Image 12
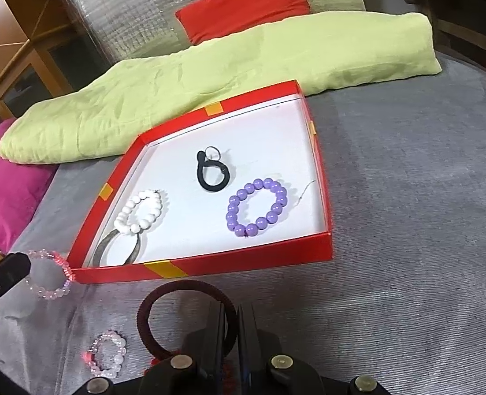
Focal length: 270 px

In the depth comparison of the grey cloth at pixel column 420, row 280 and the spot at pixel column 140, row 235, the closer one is the grey cloth at pixel column 420, row 280.
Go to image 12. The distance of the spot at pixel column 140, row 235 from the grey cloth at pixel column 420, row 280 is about 25.2 cm.
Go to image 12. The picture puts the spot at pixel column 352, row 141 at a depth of 26.3 cm.
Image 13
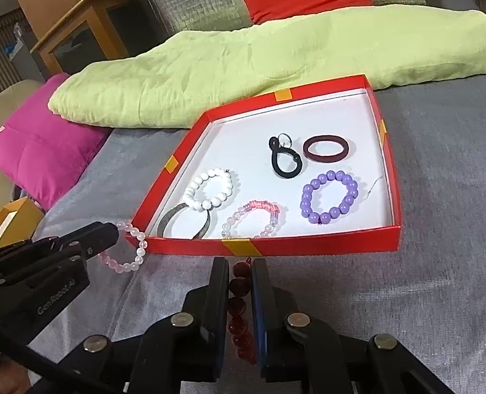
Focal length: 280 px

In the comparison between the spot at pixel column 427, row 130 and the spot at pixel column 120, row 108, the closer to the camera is the spot at pixel column 427, row 130.
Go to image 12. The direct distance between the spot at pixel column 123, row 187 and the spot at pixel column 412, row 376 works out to 38.4 cm.
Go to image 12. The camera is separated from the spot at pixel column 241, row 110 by 37.8 cm.
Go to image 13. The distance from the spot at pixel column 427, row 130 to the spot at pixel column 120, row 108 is 50.9 cm.
